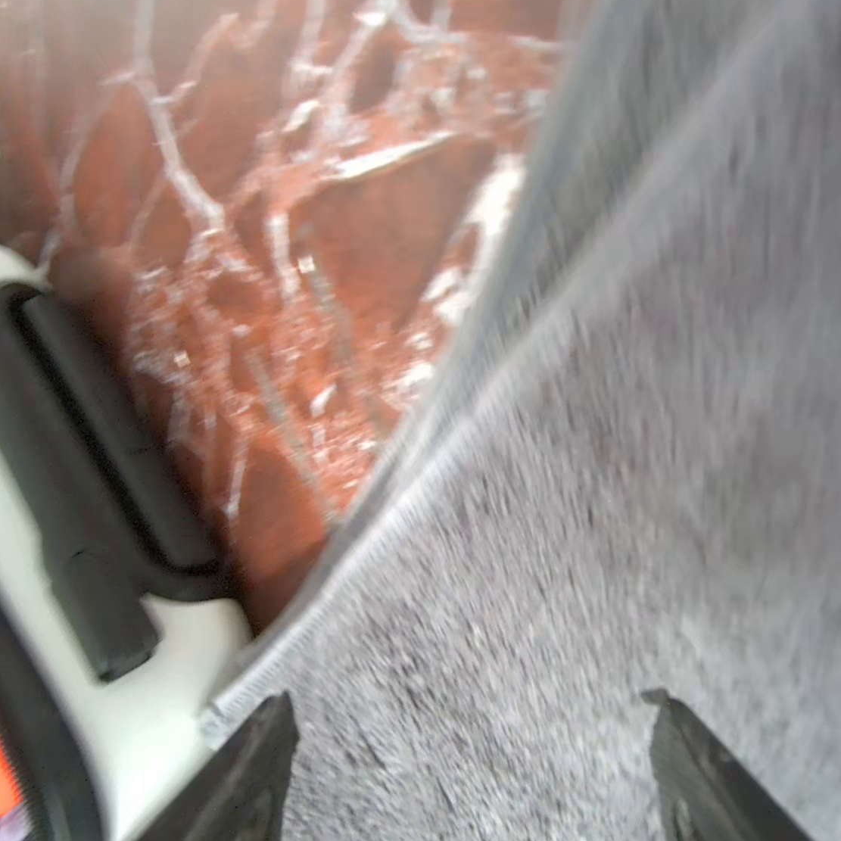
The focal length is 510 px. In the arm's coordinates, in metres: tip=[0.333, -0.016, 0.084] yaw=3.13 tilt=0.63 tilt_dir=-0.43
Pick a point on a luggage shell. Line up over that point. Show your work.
Luggage shell: at (17, 482)
Spot straight below the gripper: (596, 557)
Gap right in the picture ~ -0.212 m
Gap up in the picture ~ 0.006 m
Picture right, in the arm's axes = (cos(yaw), sin(yaw)) = (cos(3.13), sin(3.13)) = (-1.000, 0.012)
Picture up, in the arm's axes = (-sin(yaw), cos(yaw)) = (-0.012, -1.000)
Move = gap right * picture right + gap up * picture up = -0.212 * (-1.000, 0.012) + 0.006 * (-0.012, -1.000) = (0.212, -0.009) m
New position = tip + move = (0.333, -0.016) + (0.212, -0.009) = (0.545, -0.025) m
Distance to move = sqrt(0.212**2 + (-0.009)**2) = 0.212 m
Lined up to begin with (within 0.02 m)? 0.212 >= 0.02, so no
